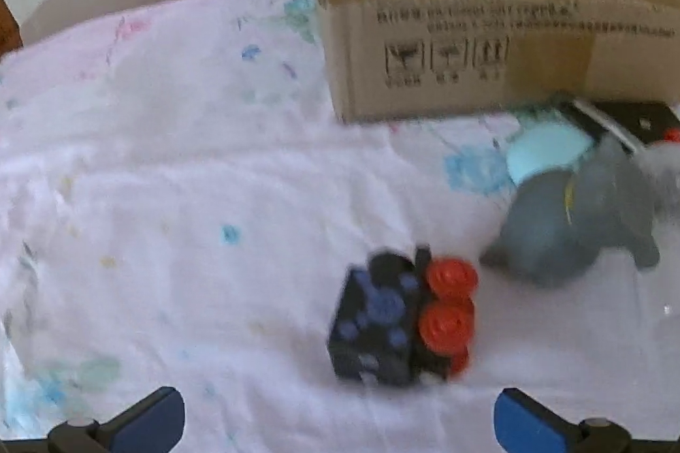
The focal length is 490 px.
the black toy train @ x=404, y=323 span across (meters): 0.048
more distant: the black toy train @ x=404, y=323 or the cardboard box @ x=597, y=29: cardboard box
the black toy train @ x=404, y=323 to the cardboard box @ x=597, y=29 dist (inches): 8.1
